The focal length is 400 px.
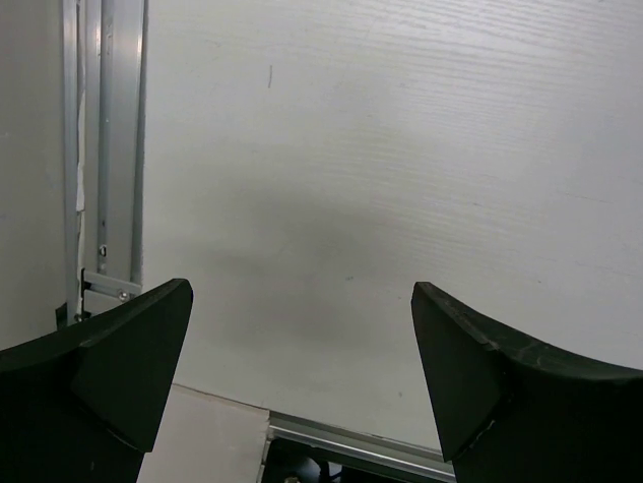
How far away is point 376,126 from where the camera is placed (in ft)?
0.81

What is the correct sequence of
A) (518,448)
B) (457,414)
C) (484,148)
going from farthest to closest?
(484,148) → (457,414) → (518,448)

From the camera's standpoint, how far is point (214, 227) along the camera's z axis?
0.923ft

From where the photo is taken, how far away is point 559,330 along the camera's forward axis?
27.6 centimetres

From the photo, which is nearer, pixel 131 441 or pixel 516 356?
pixel 516 356

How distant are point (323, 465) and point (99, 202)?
11.18 inches

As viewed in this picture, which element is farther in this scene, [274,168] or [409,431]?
[409,431]

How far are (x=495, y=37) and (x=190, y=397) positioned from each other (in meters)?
0.34

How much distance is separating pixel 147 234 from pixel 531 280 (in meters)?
0.27

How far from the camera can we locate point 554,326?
27.6 centimetres

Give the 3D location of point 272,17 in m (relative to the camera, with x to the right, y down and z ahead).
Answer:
(-0.029, -0.131, 0.232)

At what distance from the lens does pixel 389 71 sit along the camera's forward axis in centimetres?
23.5

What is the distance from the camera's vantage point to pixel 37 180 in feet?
0.99

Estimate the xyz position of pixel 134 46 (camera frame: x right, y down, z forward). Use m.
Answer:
(-0.122, -0.127, 0.256)

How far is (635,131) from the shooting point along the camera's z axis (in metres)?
0.23

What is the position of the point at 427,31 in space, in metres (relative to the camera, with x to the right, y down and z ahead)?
(0.060, -0.119, 0.225)

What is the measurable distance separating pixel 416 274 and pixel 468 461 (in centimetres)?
18.5

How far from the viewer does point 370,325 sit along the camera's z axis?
0.29 metres

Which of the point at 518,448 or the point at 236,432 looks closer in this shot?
the point at 518,448

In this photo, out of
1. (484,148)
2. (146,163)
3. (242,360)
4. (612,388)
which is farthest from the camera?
(242,360)

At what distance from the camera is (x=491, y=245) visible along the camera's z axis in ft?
0.86

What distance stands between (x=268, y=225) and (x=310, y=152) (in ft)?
0.19

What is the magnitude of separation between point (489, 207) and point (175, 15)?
8.93 inches
